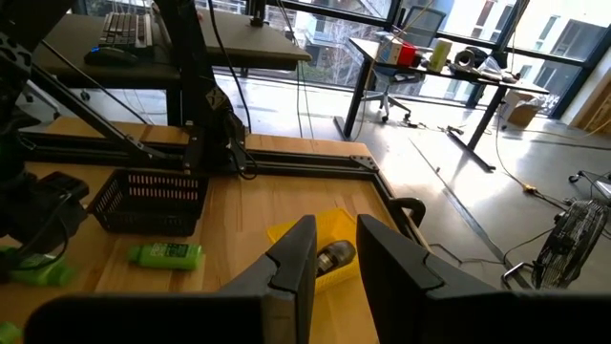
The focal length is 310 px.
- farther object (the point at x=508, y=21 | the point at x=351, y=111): the point at x=508, y=21
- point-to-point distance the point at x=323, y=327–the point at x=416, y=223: 0.33 m
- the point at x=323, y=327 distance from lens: 0.41 m
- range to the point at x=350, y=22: 3.38 m
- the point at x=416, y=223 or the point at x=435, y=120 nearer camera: the point at x=416, y=223
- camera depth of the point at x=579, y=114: 4.42 m
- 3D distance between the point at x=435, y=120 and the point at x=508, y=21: 1.47 m
